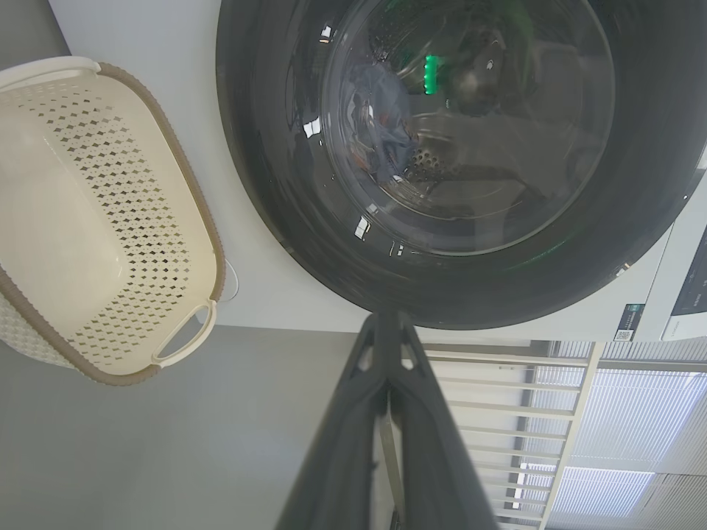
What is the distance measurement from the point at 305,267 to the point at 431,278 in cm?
15.0

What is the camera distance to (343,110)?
16.44 inches

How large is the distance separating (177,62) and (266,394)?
686 millimetres

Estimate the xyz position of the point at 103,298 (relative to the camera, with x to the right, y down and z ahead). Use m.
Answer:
(-0.318, 0.043, 0.493)

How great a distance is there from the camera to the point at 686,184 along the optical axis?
0.27 m

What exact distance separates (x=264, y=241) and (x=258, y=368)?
42.9cm

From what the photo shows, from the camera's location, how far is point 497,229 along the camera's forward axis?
407mm

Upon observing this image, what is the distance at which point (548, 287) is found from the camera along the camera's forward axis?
1.230 ft

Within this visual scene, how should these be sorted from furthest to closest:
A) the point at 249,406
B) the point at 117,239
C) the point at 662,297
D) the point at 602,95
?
1. the point at 249,406
2. the point at 117,239
3. the point at 662,297
4. the point at 602,95

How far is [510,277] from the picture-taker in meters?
0.39

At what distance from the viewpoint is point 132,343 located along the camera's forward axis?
0.43 metres

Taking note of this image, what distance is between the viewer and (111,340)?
43.9 cm

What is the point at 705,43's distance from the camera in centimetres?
22.1

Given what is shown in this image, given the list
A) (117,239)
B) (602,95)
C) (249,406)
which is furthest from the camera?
(249,406)

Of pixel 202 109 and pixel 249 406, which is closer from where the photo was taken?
pixel 202 109

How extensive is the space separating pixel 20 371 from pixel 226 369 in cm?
34.7

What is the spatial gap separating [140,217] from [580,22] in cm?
53.3

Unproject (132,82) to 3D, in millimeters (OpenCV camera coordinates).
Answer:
(-213, -178, 363)

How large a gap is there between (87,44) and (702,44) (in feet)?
1.92

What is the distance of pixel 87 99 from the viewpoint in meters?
0.37

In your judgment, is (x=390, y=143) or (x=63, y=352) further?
(x=390, y=143)

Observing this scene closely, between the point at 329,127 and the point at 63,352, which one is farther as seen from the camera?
the point at 329,127

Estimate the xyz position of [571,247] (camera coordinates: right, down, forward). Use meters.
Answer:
(0.232, -0.018, 0.356)
